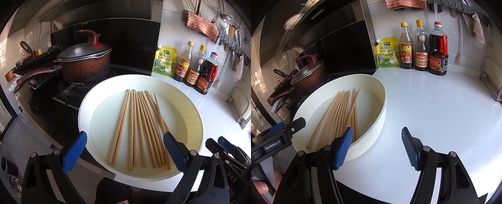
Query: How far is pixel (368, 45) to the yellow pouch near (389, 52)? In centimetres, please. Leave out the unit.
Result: 12.1
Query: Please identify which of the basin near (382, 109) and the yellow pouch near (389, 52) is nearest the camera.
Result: basin
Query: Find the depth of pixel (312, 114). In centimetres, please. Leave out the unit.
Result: 29.8
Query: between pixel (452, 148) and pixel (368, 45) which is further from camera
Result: pixel (368, 45)
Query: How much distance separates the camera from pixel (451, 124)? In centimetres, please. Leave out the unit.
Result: 19.7
